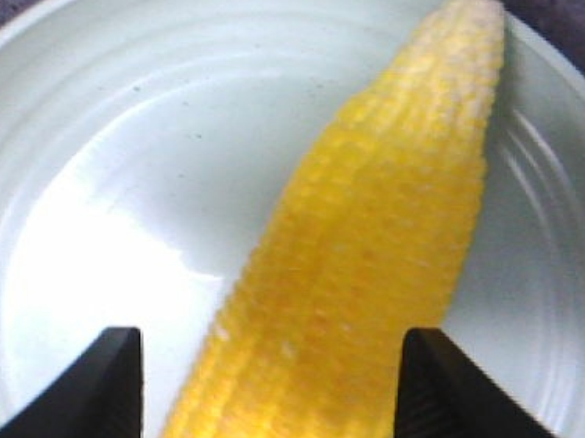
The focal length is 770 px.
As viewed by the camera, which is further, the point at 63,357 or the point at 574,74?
the point at 63,357

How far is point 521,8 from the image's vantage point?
0.647ft

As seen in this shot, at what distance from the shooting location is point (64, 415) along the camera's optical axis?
0.088 m

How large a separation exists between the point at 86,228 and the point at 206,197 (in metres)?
0.032

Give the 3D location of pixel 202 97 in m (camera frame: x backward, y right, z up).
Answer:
(-0.192, -0.023, 0.030)

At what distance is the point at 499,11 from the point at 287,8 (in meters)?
0.048

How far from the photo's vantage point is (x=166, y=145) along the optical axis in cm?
19.5

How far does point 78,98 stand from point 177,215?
1.51 inches

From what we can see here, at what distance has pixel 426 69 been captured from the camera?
0.539 feet

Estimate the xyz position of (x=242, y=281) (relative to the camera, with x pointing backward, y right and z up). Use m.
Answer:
(-0.177, -0.011, -0.014)

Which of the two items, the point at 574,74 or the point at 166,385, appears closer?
the point at 574,74

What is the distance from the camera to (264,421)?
0.571ft

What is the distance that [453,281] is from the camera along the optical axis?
174 millimetres

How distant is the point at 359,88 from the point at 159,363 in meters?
0.090

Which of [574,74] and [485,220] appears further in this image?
[485,220]

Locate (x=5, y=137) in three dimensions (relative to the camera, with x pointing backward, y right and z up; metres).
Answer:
(-0.186, -0.070, 0.020)

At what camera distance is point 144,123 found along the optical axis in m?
0.193

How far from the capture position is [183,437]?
0.179 m

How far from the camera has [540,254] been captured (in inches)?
7.70

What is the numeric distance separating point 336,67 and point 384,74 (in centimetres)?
2.0

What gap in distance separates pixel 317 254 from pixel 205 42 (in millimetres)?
60
